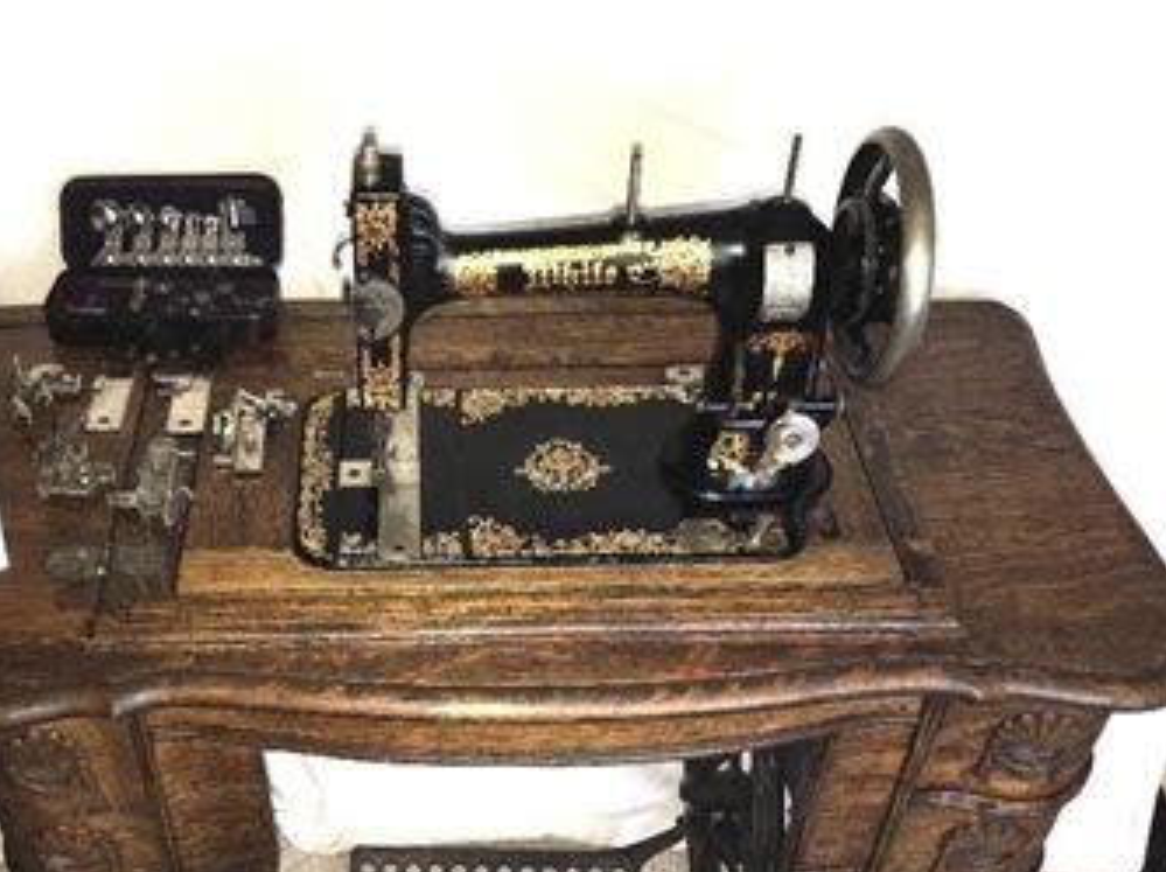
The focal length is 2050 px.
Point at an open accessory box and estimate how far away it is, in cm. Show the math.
Position in the image: (169, 264)
Endpoints: (57, 278), (281, 246)
Apparent span = √((281 - 57)² + (278 - 246)²) = 226 px
True span ≈ 15.9 cm
Depth = focal length · true span / apparent span = 2050 · 15.9 / 226 = 144.2 cm
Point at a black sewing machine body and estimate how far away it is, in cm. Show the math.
Position in the image: (614, 439)
Endpoints: (306, 467), (929, 285)
Apparent span = √((929 - 306)² + (467 - 285)²) = 649 px
True span ≈ 40.8 cm
Depth = focal length · true span / apparent span = 2050 · 40.8 / 649 = 128.9 cm
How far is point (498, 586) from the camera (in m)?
1.253
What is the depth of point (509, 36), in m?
1.422
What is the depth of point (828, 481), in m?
1.317
